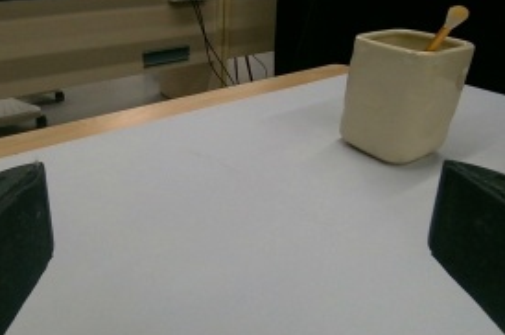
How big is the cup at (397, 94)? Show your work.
Actual size ~ 9.7 cm
Edges: (347, 84), (455, 107)
Apparent size = sqrt((455 - 347)**2 + (107 - 84)**2) = 110 px
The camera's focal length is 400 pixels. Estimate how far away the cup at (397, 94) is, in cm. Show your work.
Distance from the camera = focal length * actual size / apparent size = 400 * 9.7 / 110 = 35.3 cm
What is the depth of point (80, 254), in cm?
26.7
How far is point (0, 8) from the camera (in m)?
1.19
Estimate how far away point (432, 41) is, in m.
0.36
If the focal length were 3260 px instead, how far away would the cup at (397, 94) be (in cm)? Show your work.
Distance from the camera = focal length * actual size / apparent size = 3260 * 9.7 / 110 = 287.5 cm
